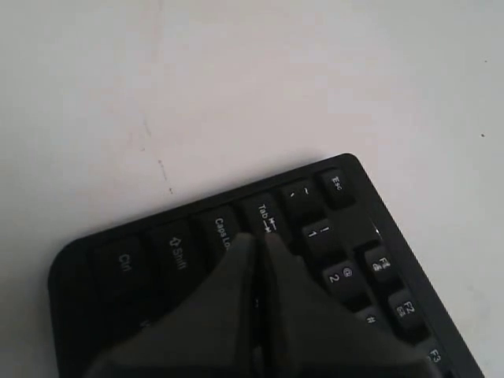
<question>Does the end effector have to travel left to line up with the keyboard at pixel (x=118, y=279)? True or false?</question>
<answer>True.</answer>
<question>Along the approach direction, how far must the gripper still advance to reach the keyboard? Say it as you would aloud.</question>
<answer>Sixteen millimetres.</answer>
